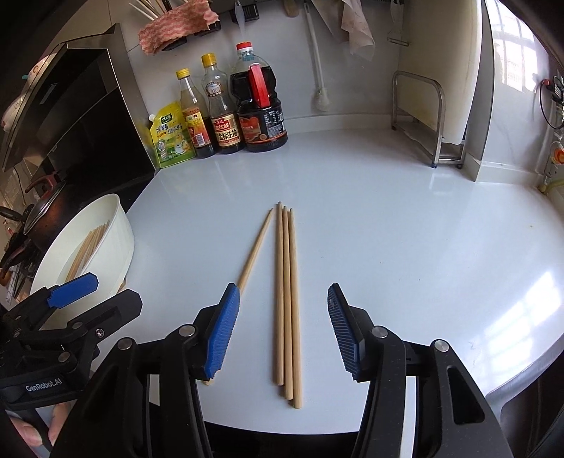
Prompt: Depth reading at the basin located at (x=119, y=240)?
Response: 248 millimetres.

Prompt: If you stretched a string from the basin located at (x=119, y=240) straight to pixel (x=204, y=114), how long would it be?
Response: 359 millimetres.

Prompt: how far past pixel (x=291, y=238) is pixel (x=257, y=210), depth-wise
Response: 56 millimetres.

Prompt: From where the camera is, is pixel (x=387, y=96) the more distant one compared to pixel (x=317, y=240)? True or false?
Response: True.

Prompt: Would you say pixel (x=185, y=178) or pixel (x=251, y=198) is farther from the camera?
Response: Pixel (x=185, y=178).

